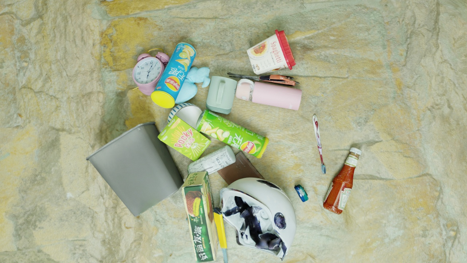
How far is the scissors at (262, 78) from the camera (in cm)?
102.8
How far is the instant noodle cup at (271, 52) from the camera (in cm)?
102.4
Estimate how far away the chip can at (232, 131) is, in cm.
101.5
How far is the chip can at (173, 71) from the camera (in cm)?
100.8
